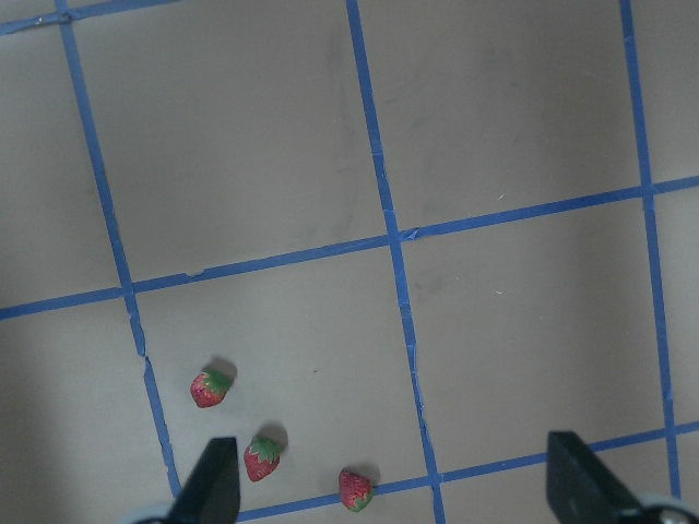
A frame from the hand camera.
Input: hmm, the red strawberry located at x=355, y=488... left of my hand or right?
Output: left
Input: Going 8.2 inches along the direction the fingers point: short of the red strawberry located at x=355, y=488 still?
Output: Yes
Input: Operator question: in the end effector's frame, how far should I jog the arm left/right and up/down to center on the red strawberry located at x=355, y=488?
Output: Left: 0.4 inches; down: 7.0 inches
